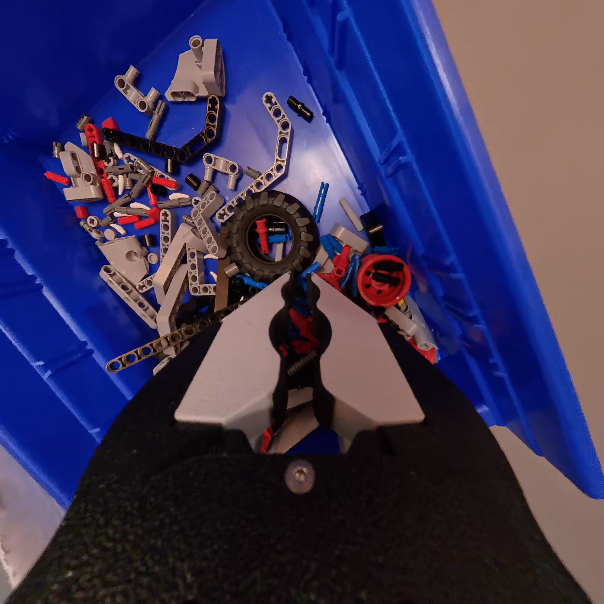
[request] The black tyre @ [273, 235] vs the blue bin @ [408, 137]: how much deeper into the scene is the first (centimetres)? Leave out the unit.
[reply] 8.2
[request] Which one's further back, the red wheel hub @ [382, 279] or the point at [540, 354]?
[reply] red wheel hub @ [382, 279]
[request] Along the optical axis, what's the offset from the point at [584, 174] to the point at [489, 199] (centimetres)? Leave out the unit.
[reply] -7.9
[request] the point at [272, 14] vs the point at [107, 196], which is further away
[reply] point at [107, 196]
